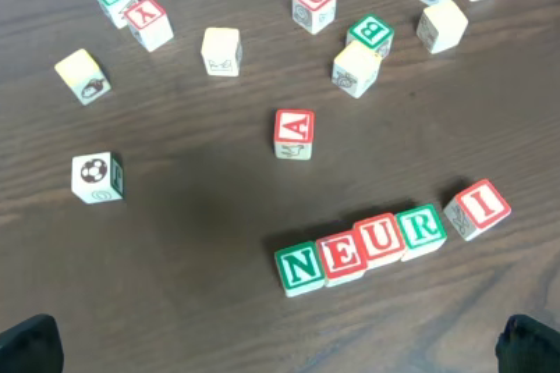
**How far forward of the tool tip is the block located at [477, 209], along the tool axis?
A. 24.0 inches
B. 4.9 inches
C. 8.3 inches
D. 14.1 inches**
C

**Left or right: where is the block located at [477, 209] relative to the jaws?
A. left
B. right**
B

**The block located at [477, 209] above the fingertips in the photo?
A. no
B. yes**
B

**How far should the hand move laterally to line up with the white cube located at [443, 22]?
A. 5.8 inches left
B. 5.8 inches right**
B

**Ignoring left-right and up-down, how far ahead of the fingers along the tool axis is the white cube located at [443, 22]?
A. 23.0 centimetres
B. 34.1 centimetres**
B

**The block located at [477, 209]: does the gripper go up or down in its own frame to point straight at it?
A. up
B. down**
B

